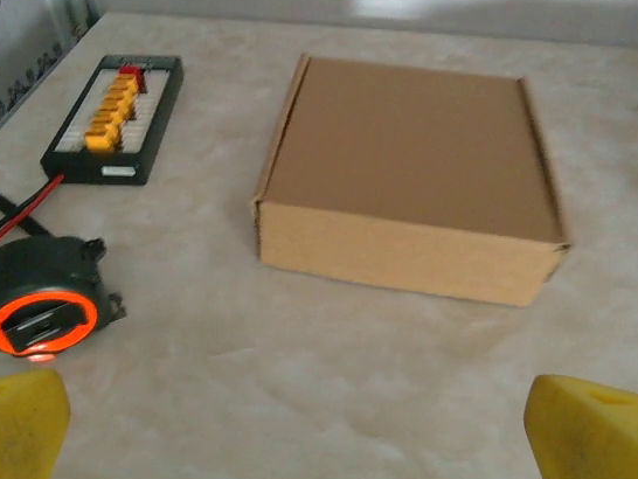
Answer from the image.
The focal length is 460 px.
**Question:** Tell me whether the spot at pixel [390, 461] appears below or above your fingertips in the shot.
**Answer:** below

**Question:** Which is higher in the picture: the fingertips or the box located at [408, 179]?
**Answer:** the box located at [408, 179]

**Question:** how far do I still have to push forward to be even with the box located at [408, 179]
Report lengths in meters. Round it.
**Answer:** ~0.16 m

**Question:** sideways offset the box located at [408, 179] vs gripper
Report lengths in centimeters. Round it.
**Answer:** right 6 cm

